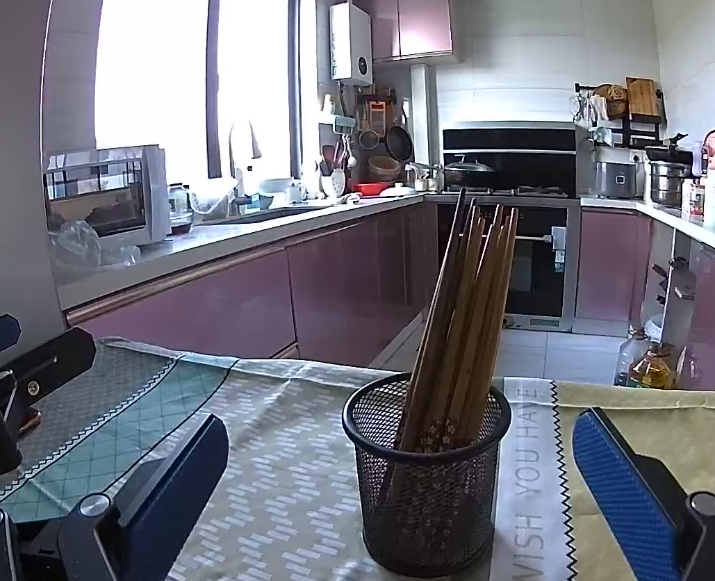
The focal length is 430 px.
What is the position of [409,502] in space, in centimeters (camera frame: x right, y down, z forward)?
(2.4, 10.6, 19.4)

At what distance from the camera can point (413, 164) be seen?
108.96 inches

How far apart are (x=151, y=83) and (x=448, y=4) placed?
1.939m

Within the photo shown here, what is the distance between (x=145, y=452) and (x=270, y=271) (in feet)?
2.952

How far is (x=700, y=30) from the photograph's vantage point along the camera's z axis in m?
1.230

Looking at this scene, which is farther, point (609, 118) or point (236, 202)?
point (609, 118)

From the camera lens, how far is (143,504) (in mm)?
72

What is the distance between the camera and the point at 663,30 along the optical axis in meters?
1.795

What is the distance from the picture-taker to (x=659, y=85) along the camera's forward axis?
2.050 metres

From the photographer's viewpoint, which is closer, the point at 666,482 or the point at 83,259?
the point at 666,482

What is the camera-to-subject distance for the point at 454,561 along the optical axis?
206mm

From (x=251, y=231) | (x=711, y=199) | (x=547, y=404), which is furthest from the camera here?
(x=711, y=199)

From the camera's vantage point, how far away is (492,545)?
222 mm

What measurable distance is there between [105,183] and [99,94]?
0.667 m

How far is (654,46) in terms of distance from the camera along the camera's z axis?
1.990 m

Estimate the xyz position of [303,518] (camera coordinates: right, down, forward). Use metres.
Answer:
(-0.040, 0.156, 0.263)

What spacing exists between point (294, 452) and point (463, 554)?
6.88 inches

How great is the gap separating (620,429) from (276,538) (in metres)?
0.294

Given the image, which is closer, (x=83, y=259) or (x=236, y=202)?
(x=83, y=259)

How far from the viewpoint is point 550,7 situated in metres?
2.225

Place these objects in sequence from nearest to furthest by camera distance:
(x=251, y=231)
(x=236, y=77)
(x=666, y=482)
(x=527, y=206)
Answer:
(x=666, y=482), (x=251, y=231), (x=236, y=77), (x=527, y=206)

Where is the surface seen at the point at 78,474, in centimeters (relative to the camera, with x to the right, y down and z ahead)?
(-25.3, 16.0, 29.6)

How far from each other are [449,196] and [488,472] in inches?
92.12
